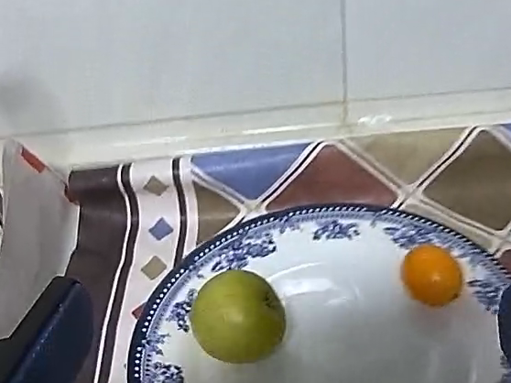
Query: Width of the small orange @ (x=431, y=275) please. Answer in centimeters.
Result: 3.1
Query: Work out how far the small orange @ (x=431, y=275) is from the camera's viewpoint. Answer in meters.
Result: 0.296
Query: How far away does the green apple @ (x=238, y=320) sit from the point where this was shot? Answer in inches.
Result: 10.3
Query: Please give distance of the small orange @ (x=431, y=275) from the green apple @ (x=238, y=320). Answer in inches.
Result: 4.3
